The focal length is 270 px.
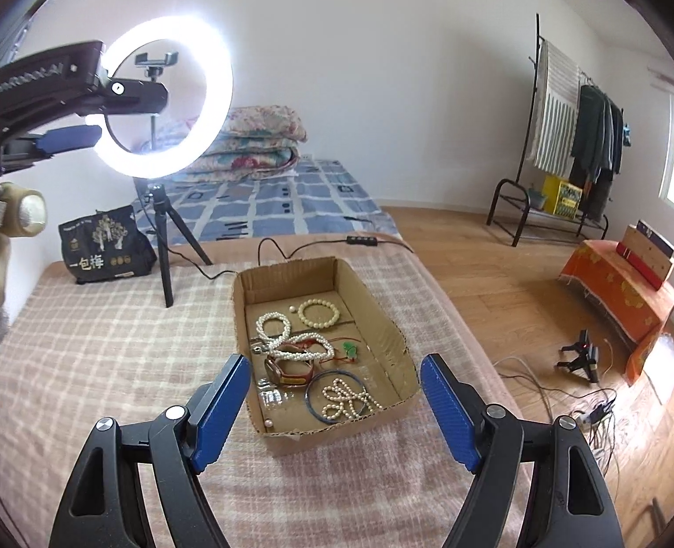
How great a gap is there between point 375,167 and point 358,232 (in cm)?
114.6

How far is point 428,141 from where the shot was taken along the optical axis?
1.54 meters

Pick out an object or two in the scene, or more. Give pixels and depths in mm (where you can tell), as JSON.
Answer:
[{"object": "blue bangle", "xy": [317, 404]}, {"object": "pearl strand", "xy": [348, 400]}, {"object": "green pendant", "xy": [351, 348], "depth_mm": 340}, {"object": "brown watch", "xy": [291, 373], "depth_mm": 303}, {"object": "small tripod", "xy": [160, 201], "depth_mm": 369}, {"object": "black printed bag", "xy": [106, 246], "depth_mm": 401}]

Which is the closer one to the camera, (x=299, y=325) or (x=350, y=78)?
(x=299, y=325)

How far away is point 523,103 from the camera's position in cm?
137.8

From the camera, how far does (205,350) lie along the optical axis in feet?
1.07

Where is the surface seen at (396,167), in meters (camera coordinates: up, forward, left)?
(0.690, 1.630, -0.381)

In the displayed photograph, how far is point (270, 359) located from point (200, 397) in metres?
0.22

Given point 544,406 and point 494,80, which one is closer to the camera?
point 544,406

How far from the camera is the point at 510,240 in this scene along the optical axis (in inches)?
60.36

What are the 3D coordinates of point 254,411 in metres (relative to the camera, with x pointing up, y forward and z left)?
(-0.128, 0.223, 0.078)

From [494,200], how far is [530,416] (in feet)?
4.92

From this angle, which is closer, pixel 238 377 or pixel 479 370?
pixel 238 377

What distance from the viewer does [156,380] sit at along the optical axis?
275 mm

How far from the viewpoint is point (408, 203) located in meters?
1.79

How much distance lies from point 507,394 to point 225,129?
117.9cm

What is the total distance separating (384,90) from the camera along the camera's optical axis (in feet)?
4.35

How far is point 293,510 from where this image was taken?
17.6 centimetres
